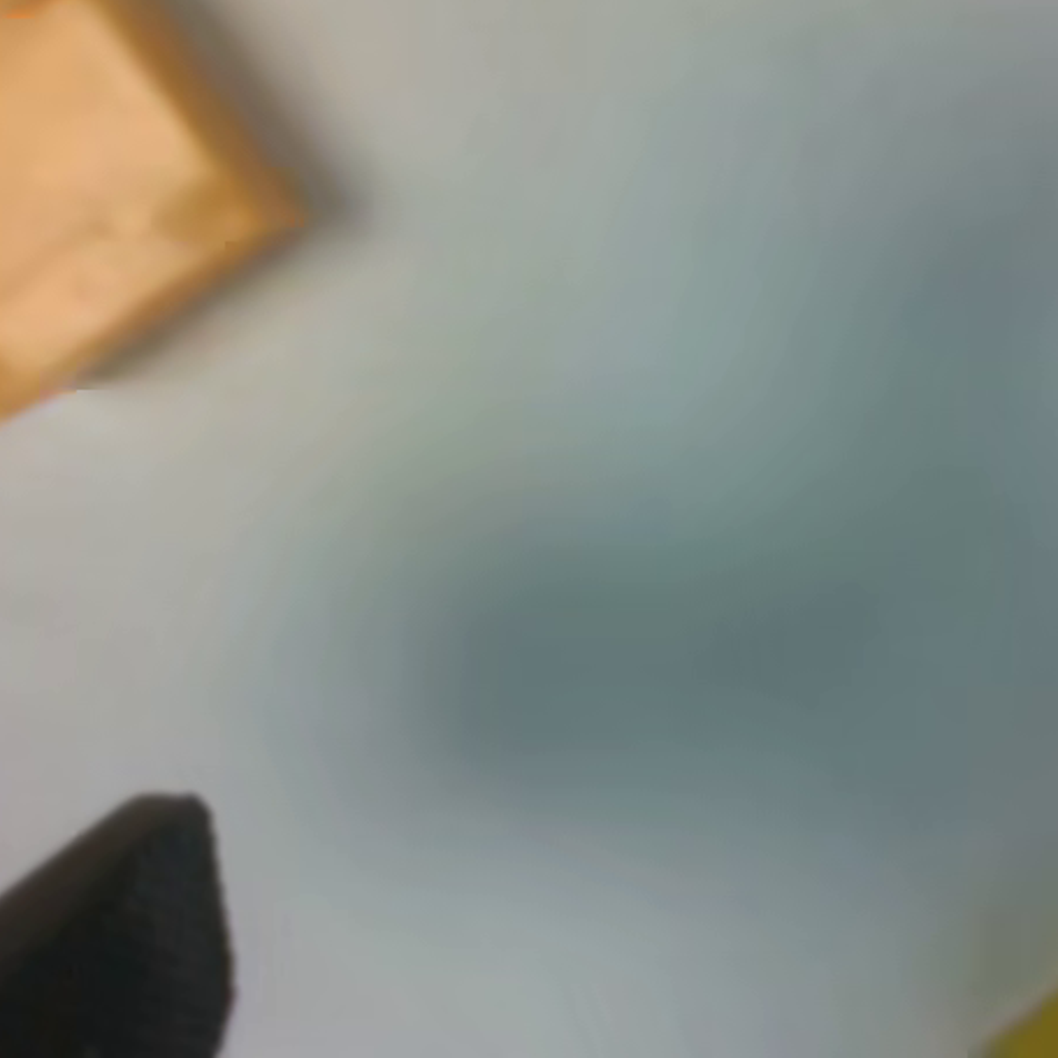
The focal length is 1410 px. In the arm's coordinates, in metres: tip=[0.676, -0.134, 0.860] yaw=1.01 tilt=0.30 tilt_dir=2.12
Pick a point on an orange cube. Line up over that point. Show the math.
Orange cube: pixel (96, 186)
Where the gripper would land: (588, 623)
Gap right in the picture ~ -0.059 m
Gap up in the picture ~ 0.058 m
Picture right, in the arm's axes = (cos(yaw), sin(yaw)) = (cos(1.01), sin(1.01)) = (0.532, 0.847)
Picture up, in the arm's axes = (-sin(yaw), cos(yaw)) = (-0.847, 0.532)
Move = gap right * picture right + gap up * picture up = -0.059 * (0.532, 0.847) + 0.058 * (-0.847, 0.532) = (-0.081, -0.019) m
New position = tip + move = (0.676, -0.134) + (-0.081, -0.019) = (0.595, -0.153) m
Length of the move = sqrt((-0.081)**2 + (-0.019)**2) = 0.083 m
Lined up before the move (within 0.02 m)? 0.083 >= 0.02, so no
